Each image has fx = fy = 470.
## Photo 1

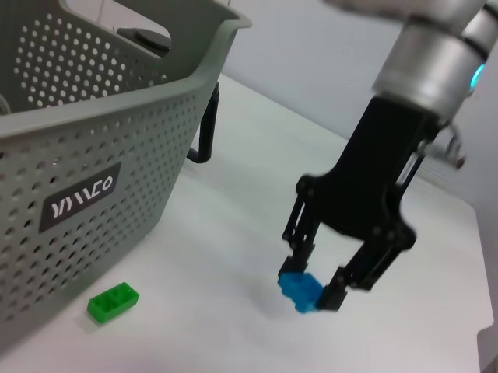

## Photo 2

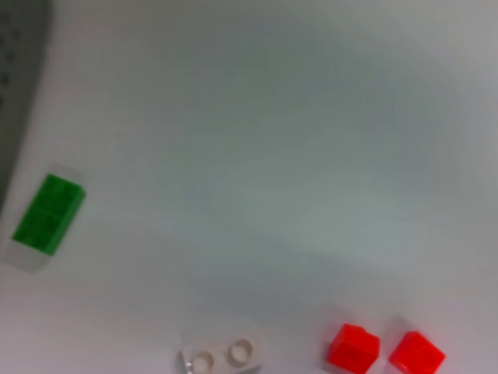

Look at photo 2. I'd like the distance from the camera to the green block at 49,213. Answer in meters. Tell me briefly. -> 0.20m.
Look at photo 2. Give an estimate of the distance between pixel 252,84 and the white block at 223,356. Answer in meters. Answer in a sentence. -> It's about 0.13m.
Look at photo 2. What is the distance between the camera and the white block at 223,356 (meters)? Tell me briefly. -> Roughly 0.19m from the viewpoint.
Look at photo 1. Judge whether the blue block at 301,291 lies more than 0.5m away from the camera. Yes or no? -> No.
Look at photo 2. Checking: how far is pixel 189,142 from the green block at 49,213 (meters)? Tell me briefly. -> Estimated: 0.07m.
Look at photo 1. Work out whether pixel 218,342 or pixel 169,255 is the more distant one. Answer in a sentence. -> My answer is pixel 169,255.
